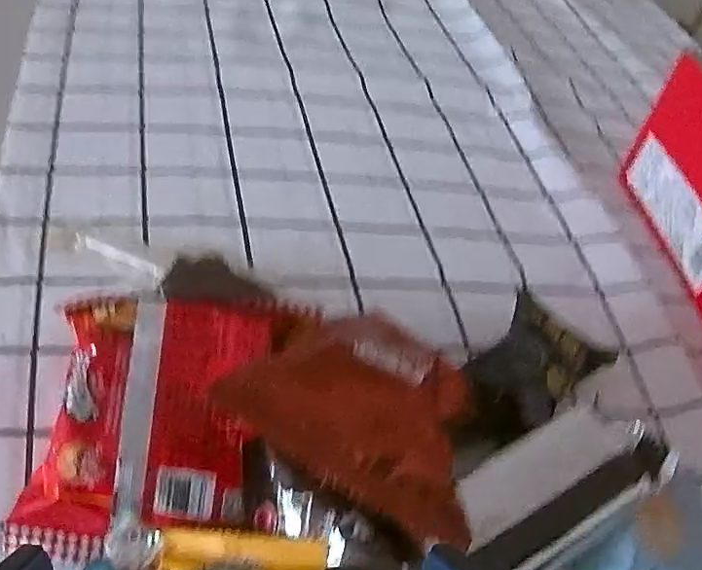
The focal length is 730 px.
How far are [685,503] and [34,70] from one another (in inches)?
16.66

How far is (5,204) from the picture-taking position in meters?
0.320

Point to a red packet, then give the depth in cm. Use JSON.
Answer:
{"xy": [150, 426], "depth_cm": 23.1}

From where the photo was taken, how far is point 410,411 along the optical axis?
0.743ft

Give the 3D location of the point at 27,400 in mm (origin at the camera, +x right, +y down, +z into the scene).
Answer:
(-122, 42, 254)

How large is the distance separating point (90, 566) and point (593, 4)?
74.4cm

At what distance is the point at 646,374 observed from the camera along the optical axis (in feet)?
1.156

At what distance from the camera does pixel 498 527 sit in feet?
0.789

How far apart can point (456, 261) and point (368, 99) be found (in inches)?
5.60

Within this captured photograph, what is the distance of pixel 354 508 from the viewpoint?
21.5 centimetres

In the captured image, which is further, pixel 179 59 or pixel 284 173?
pixel 179 59

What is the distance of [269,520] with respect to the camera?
0.218 m

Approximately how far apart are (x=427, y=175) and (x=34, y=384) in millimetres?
248

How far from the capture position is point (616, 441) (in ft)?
0.881

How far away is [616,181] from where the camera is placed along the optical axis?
475 mm

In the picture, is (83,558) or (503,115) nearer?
(83,558)

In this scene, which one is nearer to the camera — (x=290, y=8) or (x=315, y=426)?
(x=315, y=426)

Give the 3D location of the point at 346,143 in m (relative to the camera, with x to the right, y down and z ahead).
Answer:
(-0.002, -0.082, 0.415)
